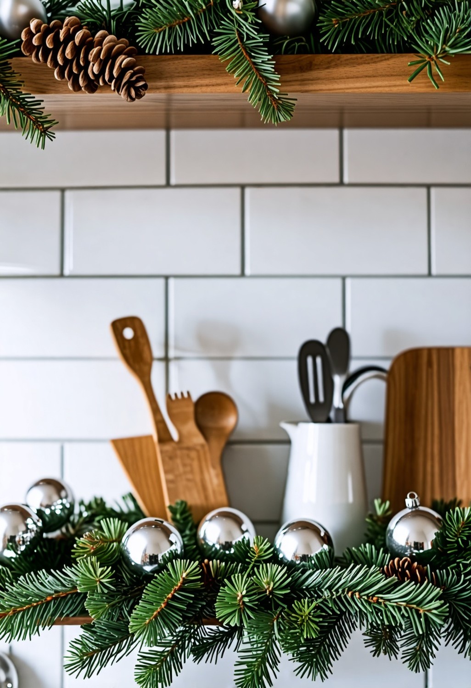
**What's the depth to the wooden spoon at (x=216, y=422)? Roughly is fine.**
~4 ft.

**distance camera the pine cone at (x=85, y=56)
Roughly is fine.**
~4 ft.

